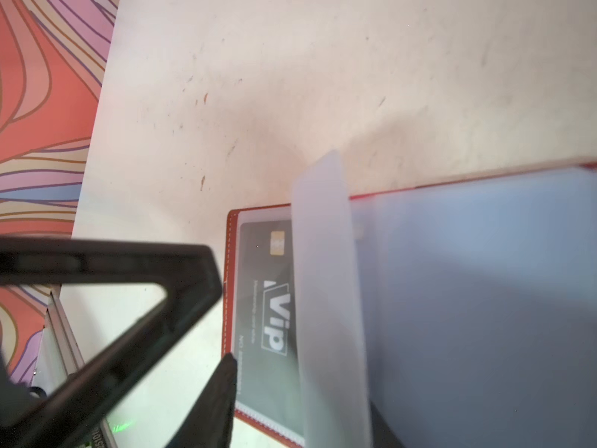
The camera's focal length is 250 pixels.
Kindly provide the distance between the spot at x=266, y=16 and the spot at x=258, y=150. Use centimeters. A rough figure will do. That's roughly 8 cm.
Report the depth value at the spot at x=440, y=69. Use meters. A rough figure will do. Around 0.10 m.
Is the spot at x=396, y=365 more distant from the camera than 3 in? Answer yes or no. Yes.
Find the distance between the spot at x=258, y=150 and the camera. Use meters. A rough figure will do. It's 0.15 m away.
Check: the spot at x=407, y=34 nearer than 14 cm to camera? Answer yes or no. Yes.
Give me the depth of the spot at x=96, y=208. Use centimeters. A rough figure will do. The spot at x=96, y=208 sits about 32 cm away.
